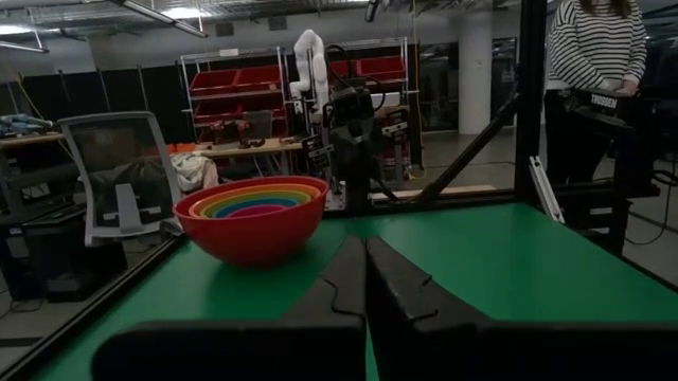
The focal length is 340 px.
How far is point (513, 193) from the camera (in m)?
0.77
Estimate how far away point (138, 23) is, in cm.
449.9
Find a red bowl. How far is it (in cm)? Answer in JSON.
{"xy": [252, 241], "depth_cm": 50.7}
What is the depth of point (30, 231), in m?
2.07
